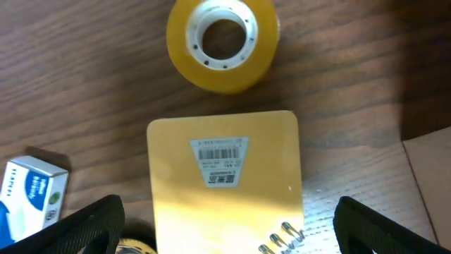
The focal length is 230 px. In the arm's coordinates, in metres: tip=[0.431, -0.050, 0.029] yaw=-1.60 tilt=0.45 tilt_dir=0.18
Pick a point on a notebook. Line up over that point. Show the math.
Notebook: at (224, 176)
Going straight down, the gripper lands at: (229, 192)
Gap right in the picture ≈ -0.003 m
Gap up in the picture ≈ 0.008 m
Picture right, in the arm's axes = (cos(yaw), sin(yaw)) = (cos(-1.60), sin(-1.60)) = (-0.029, -1.000)
Picture up, in the arm's axes = (-sin(yaw), cos(yaw)) = (1.000, -0.029)
Move = gap right × picture right + gap up × picture up = -0.003 × (-0.029, -1.000) + 0.008 × (1.000, -0.029) = (0.008, 0.003) m
New position = tip + move = (0.431, -0.050) + (0.008, 0.003) = (0.439, -0.047) m
Length of the move = √(0.008² + 0.003²) = 0.009 m
Lined up before moving (within 0.02 m)? 0.009 < 0.02, so yes
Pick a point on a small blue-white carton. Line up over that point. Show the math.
Small blue-white carton: at (32, 190)
Going straight down, the gripper lands at: (229, 192)
Gap right in the picture ≈ -0.111 m
Gap up in the picture ≈ -0.004 m
Picture right, in the arm's axes = (cos(yaw), sin(yaw)) = (cos(-1.60), sin(-1.60)) = (-0.029, -1.000)
Picture up, in the arm's axes = (-sin(yaw), cos(yaw)) = (1.000, -0.029)
Move = gap right × picture right + gap up × picture up = -0.111 × (-0.029, -1.000) + (-0.004) × (1.000, -0.029) = (-0.001, 0.111) m
New position = tip + move = (0.431, -0.050) + (-0.001, 0.111) = (0.430, 0.061) m
Length of the move = √((-0.001)² + 0.111²) = 0.111 m
Lined up before moving (within 0.02 m)? 0.111 ≥ 0.02, so no
